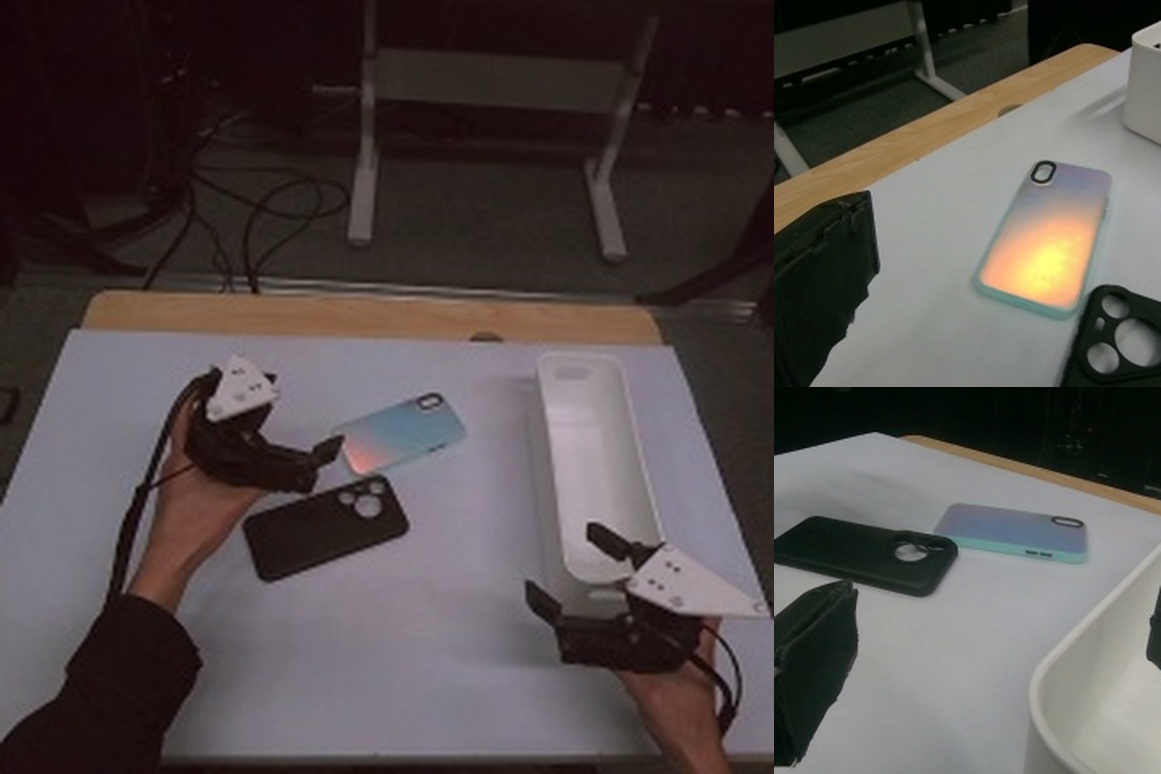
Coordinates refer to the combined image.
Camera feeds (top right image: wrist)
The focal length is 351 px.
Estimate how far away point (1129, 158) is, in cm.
34.1
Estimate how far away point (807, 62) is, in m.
1.393
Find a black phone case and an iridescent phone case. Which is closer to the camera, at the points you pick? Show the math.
Black phone case: at (1142, 342), depth ≈ 20.7 cm
Iridescent phone case: at (1047, 236), depth ≈ 26.9 cm
Compare the depths: 20.7 < 26.9
Answer: black phone case
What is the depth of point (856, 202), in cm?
8.0
